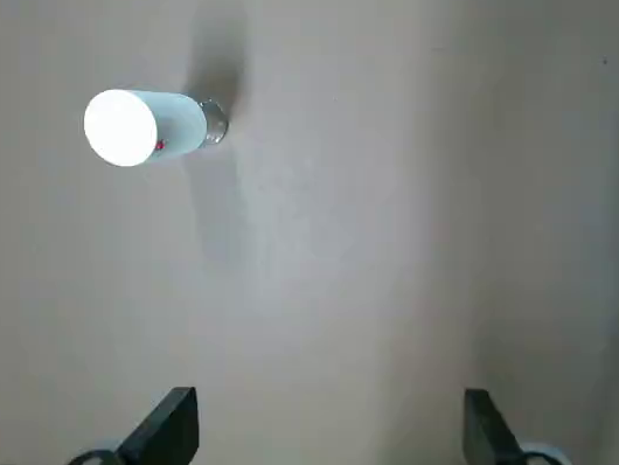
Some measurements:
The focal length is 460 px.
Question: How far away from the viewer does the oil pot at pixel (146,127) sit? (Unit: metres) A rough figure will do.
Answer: roughly 0.36 m

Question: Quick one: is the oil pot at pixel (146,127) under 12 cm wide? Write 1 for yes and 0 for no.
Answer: 1

